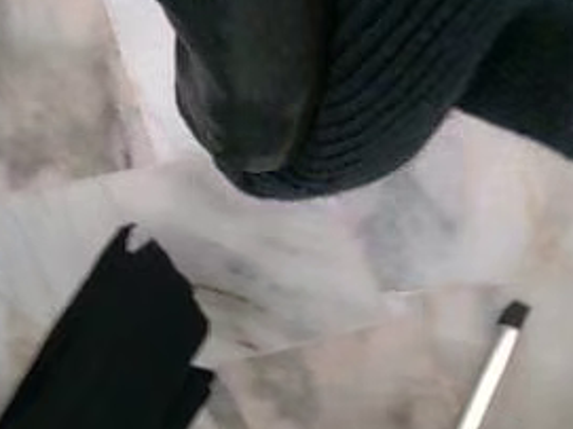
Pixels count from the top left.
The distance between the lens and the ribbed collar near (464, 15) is 7 cm.
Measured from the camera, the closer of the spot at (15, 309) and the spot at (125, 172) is the spot at (125, 172).
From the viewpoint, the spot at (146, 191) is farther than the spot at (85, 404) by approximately 27 cm.
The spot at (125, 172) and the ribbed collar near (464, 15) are 102 cm apart.
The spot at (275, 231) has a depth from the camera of 104 cm.
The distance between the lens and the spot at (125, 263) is 88 cm.
